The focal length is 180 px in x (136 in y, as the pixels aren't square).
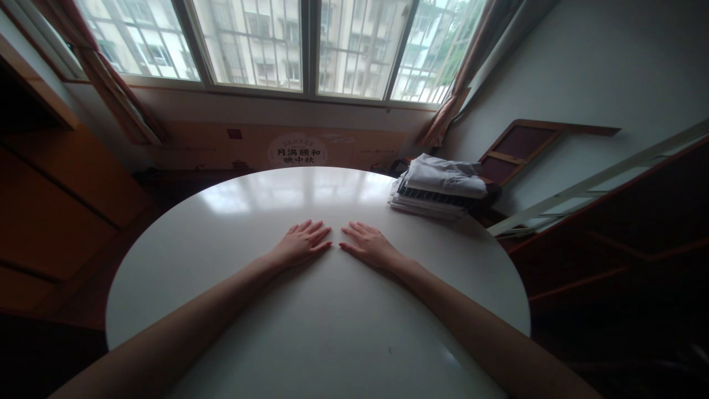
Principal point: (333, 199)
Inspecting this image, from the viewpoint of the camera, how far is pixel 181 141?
1.265 meters

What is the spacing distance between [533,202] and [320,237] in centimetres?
166.1

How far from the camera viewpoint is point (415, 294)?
0.909 ft

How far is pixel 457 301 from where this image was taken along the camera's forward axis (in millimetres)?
248

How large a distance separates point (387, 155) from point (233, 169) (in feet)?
4.955

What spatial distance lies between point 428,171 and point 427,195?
82 millimetres

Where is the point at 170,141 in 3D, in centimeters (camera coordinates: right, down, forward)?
(-115.3, -54.3, 123.6)

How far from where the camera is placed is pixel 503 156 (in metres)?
1.340

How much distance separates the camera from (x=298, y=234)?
354 mm

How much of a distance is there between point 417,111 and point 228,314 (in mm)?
1991

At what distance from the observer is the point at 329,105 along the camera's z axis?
1372 mm

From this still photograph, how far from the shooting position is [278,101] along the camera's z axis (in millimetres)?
1294

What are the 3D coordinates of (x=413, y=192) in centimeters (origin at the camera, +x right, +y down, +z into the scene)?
(20.8, -2.4, 45.7)

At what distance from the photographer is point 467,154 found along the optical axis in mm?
1518

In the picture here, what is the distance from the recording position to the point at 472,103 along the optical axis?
1491mm

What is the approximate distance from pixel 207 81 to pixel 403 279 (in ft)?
5.549

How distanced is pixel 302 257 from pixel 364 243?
12.1 cm

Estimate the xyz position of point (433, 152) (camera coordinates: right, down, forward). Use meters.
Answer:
(1.048, -0.657, 1.843)
